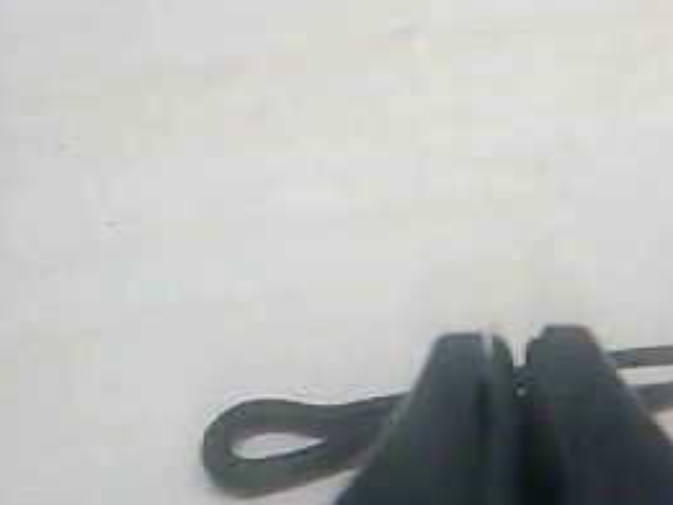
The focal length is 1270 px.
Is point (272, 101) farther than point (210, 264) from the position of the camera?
Yes

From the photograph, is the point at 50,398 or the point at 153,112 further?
the point at 153,112

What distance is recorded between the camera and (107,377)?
41.7 cm

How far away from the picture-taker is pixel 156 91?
0.557 m

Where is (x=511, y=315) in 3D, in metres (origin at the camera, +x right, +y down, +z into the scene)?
(0.056, 0.021, 0.408)

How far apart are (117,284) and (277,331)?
0.066m

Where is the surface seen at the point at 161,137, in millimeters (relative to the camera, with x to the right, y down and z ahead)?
(-70, -47, 528)

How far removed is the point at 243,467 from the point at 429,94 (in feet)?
0.677

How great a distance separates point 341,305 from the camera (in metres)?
0.425

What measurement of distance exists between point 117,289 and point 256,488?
11.2 centimetres

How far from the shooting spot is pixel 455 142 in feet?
1.614

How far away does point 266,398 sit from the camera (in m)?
0.397

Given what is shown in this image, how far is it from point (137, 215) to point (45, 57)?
0.148 meters

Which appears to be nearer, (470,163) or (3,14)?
(470,163)

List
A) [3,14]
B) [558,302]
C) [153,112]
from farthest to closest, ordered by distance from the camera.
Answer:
[3,14]
[153,112]
[558,302]

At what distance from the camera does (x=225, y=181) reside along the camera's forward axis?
495 millimetres

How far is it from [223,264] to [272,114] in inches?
3.82

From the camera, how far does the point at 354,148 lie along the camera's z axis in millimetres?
499

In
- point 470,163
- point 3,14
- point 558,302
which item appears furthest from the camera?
point 3,14

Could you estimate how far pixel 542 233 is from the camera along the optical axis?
0.438 m

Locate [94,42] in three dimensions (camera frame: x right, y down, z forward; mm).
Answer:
(-111, -98, 603)

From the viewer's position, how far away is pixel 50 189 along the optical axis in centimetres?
50.8

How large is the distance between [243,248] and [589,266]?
0.404 ft
